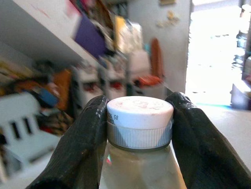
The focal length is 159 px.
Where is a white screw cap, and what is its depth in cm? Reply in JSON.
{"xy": [139, 114], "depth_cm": 7.3}
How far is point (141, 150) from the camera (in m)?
0.07
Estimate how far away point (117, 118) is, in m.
0.07
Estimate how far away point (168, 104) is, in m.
0.08
